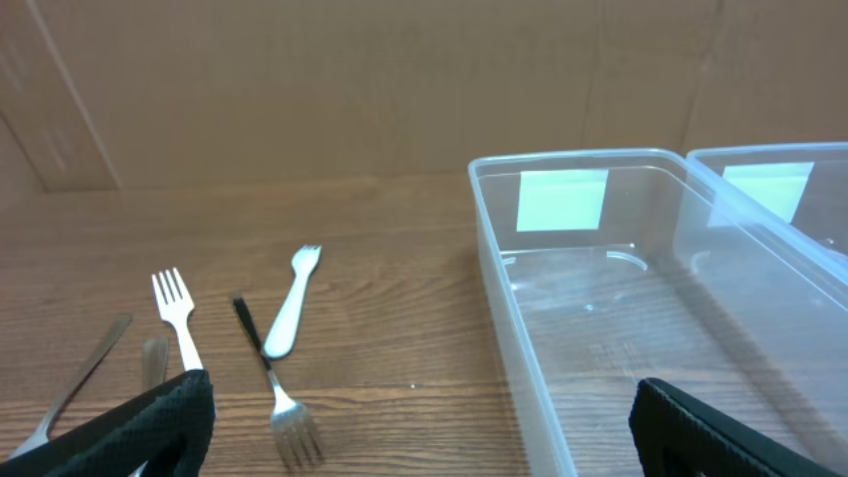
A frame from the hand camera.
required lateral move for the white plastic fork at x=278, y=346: Left.
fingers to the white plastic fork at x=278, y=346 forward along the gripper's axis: 0.192 m.
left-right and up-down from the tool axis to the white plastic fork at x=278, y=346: 0.113 m left; 0.148 m down.
